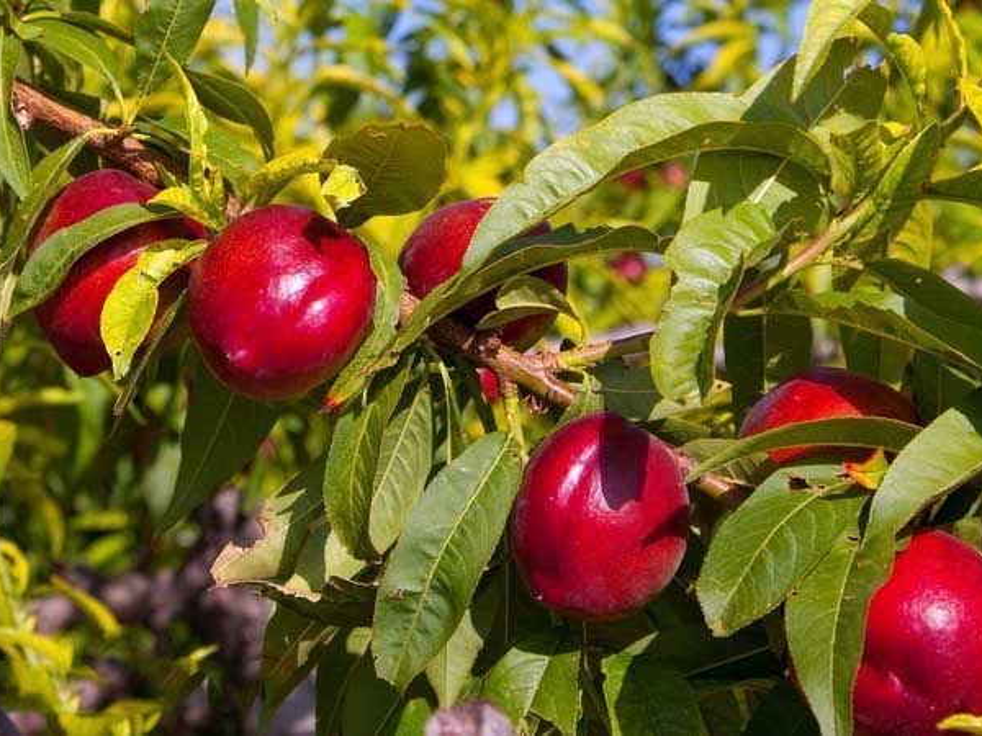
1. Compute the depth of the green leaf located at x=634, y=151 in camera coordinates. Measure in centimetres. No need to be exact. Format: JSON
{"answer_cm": 75}
